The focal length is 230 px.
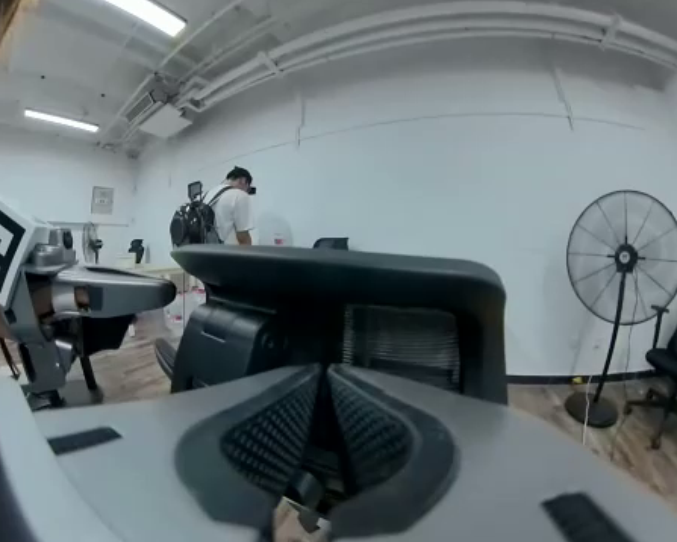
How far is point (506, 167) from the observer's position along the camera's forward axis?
141.6cm

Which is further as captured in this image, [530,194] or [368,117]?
[368,117]

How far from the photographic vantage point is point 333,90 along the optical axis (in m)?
1.866

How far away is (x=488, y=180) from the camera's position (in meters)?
1.483

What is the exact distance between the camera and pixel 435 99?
154.2cm

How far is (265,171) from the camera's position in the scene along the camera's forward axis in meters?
2.234

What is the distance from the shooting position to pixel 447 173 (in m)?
1.592

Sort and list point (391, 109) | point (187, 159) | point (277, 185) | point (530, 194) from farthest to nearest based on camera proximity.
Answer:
point (187, 159)
point (277, 185)
point (391, 109)
point (530, 194)

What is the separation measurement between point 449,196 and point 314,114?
1.522 metres

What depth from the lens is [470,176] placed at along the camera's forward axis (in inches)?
60.32

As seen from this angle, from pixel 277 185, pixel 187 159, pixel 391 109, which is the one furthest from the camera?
pixel 187 159

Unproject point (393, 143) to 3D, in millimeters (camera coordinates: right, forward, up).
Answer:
(471, 1721, 1068)

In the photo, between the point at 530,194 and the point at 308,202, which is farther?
the point at 308,202

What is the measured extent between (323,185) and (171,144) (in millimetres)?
3179

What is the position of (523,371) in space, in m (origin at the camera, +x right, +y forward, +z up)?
(1.487, 1.510, -0.836)

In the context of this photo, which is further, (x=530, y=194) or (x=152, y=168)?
(x=152, y=168)

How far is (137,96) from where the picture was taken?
188.7cm

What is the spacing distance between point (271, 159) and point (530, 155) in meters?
2.385

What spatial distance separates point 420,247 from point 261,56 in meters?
2.160

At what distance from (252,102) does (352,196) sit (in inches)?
74.09

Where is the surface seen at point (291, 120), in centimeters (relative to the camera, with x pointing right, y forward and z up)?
(-48.5, 206.8, 158.4)

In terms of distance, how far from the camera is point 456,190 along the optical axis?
1584 millimetres

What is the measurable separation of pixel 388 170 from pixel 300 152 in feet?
2.992
